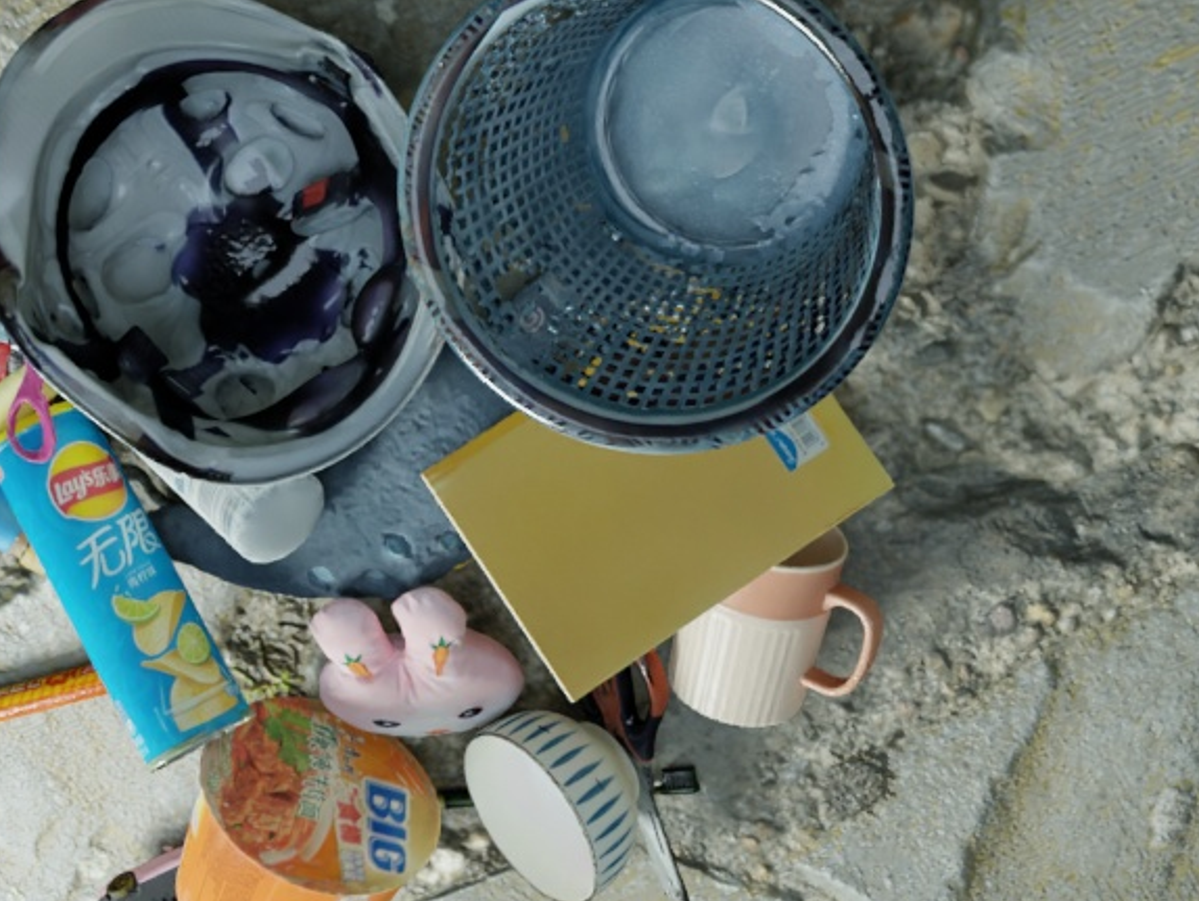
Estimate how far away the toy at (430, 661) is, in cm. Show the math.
Edges: (318, 675), (524, 675)
True size ≈ 12.0 cm
Size in pixels = 524 - 318 = 206 px
Focal length ≈ 1920 px
Depth = focal length * true size / size in pixels = 1920 * 12.0 / 206 = 111.8 cm
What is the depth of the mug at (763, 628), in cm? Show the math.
Edges: (691, 709), (866, 595)
True size ≈ 11.6 cm
Size in pixels = sqrt((866 - 691)^2 + (709 - 595)^2) = 209 px
Depth = focal length * true size / size in pixels = 1920 * 11.6 / 209 = 106.6 cm
